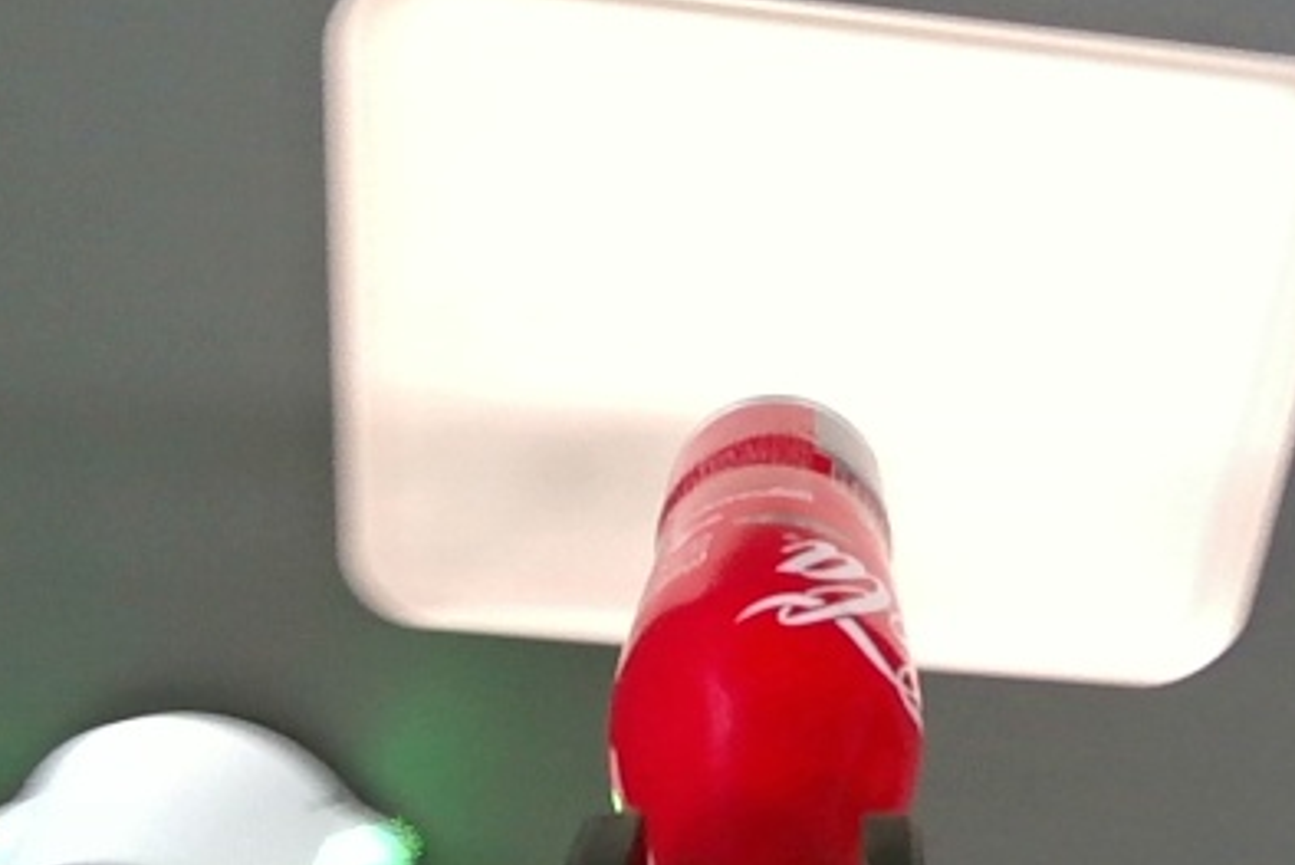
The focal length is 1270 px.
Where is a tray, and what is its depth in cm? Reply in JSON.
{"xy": [1059, 284], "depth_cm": 50.3}
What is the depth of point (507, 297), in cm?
49.3
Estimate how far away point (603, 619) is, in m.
0.550
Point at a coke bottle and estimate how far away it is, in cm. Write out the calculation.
Pixel: (767, 679)
Opposite edges: (619, 805), (912, 805)
Apparent size = 912 - 619 = 293 px
Actual size ≈ 4.2 cm
Depth = focal length × actual size / apparent size = 1270 × 4.2 / 293 = 18.2 cm
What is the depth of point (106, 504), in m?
0.518
